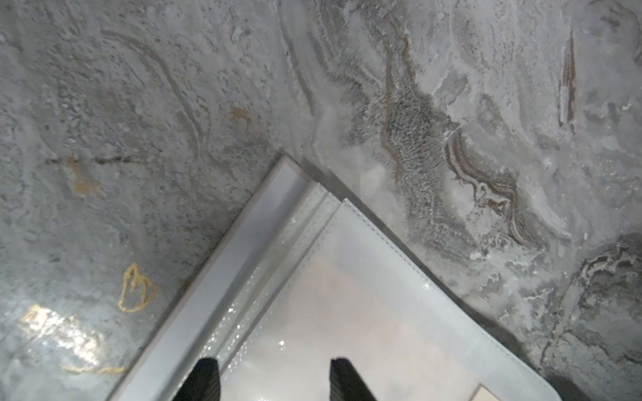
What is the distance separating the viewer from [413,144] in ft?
0.523

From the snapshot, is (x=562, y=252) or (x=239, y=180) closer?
(x=239, y=180)

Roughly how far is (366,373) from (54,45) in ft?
0.551

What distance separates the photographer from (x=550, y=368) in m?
0.203

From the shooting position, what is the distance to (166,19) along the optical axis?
4.40 inches

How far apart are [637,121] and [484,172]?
0.424 ft

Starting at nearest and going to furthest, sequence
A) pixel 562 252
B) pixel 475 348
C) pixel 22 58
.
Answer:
pixel 22 58
pixel 475 348
pixel 562 252

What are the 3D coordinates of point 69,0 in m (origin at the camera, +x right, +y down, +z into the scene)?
(-0.087, -0.065, 0.098)

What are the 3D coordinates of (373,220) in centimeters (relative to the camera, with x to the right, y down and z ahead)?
(2.3, 0.9, 15.1)

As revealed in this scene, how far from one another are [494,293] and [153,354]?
17.1cm

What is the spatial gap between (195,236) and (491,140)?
157mm

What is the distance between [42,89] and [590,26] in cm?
28.2

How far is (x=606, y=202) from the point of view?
0.220 m

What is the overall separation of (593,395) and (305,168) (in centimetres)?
22.9

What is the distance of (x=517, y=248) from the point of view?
18.9 centimetres

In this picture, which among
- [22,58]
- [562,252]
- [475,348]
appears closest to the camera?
[22,58]

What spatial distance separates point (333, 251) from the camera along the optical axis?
0.132m

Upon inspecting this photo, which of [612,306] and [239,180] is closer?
[239,180]

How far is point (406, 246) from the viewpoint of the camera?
159 millimetres

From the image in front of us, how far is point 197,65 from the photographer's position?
0.383ft

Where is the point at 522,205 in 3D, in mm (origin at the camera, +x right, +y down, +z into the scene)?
(108, 3, 190)

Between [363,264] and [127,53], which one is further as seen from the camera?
[363,264]

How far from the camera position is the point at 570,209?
0.677ft
